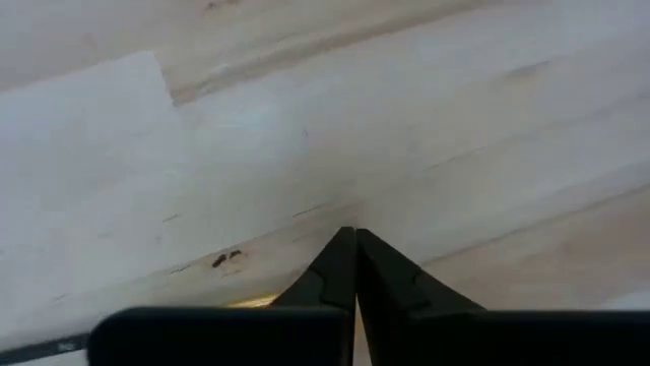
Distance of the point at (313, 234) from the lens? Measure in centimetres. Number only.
10.8
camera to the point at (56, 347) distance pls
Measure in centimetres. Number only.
10.3
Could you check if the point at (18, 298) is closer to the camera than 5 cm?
no
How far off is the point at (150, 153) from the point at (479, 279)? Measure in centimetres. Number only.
11.6
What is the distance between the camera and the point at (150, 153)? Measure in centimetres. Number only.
10.4
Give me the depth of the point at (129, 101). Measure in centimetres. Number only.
10.3
